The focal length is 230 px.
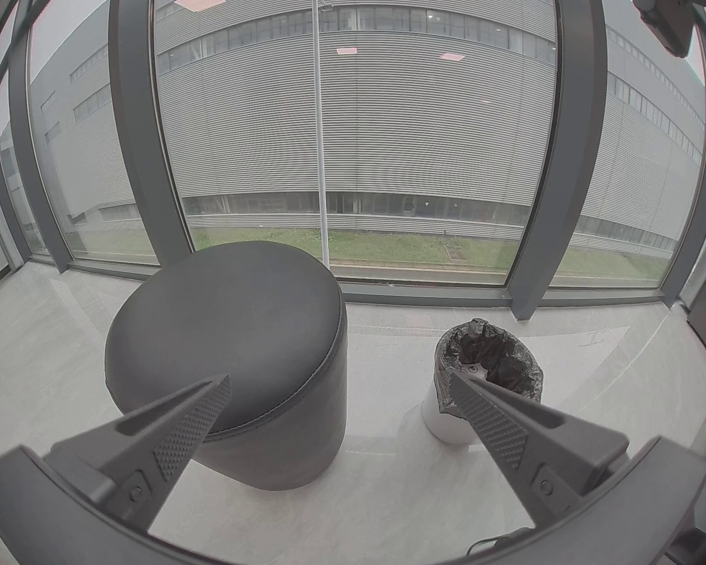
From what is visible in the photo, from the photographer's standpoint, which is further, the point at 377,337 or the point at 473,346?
the point at 377,337

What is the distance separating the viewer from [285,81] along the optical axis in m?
0.532

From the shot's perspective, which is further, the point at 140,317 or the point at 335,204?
the point at 335,204

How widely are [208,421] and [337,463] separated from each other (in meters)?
0.539

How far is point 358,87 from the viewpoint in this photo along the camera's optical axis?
54.3 centimetres

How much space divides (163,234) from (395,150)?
92.7cm

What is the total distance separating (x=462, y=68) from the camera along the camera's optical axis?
0.481 metres

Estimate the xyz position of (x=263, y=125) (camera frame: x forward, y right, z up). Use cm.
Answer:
(61.4, -28.6, 50.6)

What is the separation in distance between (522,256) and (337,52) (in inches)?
37.86

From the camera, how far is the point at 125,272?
955 millimetres

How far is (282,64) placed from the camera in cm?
49.7

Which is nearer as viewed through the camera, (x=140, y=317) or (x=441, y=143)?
(x=140, y=317)

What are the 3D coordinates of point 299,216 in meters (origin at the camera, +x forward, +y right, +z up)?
(0.808, -0.194, 0.239)

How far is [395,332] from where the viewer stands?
2.644 feet

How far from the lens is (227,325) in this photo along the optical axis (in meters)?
0.211

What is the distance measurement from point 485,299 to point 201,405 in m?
0.996

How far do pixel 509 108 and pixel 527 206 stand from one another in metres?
0.355

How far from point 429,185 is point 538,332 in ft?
2.327

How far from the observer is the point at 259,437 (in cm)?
17.4

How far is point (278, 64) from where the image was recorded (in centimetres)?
49.8

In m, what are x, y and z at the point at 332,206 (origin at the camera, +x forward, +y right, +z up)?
(0.780, -0.070, 0.264)
